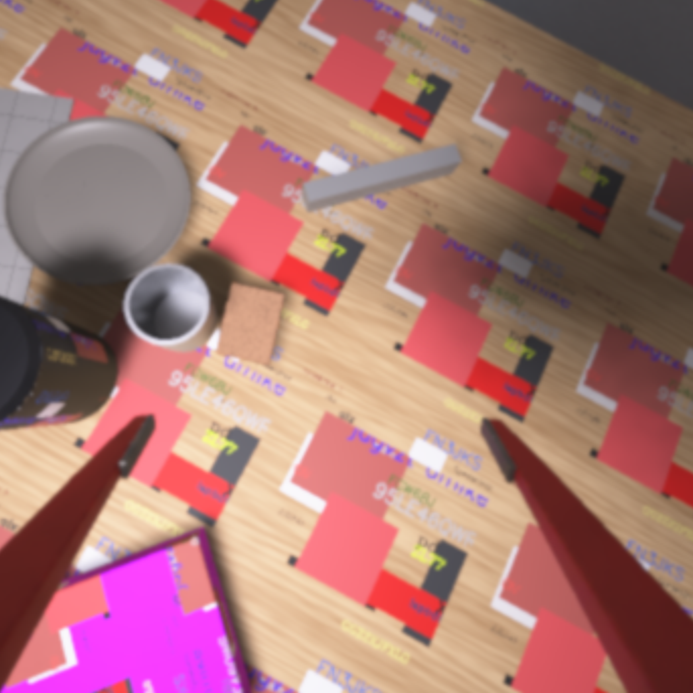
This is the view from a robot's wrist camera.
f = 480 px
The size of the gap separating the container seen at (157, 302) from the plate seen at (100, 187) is 1.8 cm.
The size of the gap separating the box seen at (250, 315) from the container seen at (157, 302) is 0.5 cm.
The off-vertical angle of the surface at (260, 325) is 90 degrees.
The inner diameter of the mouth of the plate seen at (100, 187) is 12.7 cm.
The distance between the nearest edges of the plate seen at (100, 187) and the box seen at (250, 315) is 5.1 cm.
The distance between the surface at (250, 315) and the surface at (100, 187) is 15.1 cm.
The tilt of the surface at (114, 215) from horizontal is 0 degrees.
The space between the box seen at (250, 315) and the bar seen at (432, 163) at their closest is 7.1 cm.
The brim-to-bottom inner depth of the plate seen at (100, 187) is 0.9 cm.
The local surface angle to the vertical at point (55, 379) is 0 degrees.
